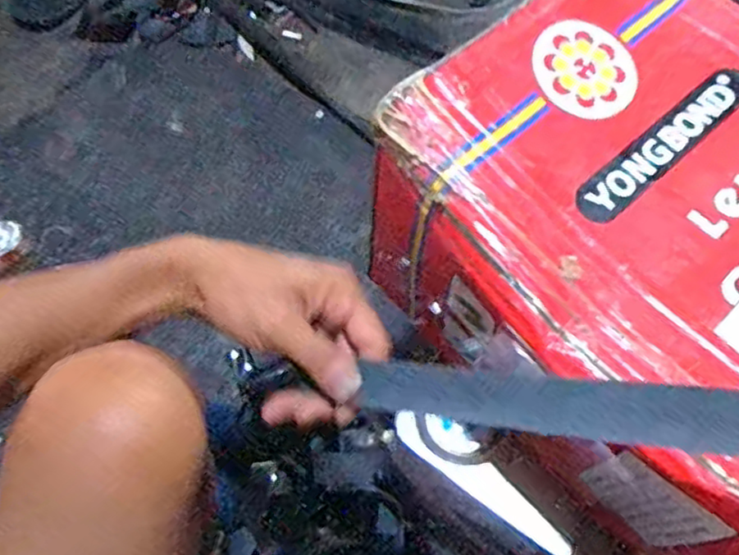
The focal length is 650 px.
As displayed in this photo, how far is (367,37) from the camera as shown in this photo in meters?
1.09

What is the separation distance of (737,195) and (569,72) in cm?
11.9

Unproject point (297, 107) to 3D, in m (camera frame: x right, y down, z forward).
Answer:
(-0.116, -0.272, 1.042)

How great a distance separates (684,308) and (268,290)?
224 mm

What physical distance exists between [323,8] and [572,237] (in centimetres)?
83.9

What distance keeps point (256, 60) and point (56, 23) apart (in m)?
0.38

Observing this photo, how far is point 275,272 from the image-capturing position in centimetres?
35.5

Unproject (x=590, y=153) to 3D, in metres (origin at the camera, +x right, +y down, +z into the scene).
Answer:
(0.129, -0.073, 0.392)

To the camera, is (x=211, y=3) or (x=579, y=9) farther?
(x=211, y=3)

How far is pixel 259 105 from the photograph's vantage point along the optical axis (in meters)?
1.04

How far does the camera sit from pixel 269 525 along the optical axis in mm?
627

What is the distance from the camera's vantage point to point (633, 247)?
374 millimetres

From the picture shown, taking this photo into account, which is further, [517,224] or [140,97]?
[140,97]

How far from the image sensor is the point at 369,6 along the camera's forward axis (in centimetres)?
107.8

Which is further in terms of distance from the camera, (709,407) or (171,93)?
(171,93)

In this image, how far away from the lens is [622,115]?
404 millimetres

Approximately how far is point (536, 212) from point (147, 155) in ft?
2.52

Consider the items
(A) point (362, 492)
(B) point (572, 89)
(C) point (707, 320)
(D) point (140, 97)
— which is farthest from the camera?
(D) point (140, 97)

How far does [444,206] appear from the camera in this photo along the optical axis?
1.225ft

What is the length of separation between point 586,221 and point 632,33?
0.14 meters

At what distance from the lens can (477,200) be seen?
1.200ft

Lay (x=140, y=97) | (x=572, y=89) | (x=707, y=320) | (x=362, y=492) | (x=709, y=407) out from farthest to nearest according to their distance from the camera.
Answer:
(x=140, y=97) → (x=362, y=492) → (x=572, y=89) → (x=707, y=320) → (x=709, y=407)

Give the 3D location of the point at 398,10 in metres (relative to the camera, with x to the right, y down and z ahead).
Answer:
(0.047, -0.445, 1.092)
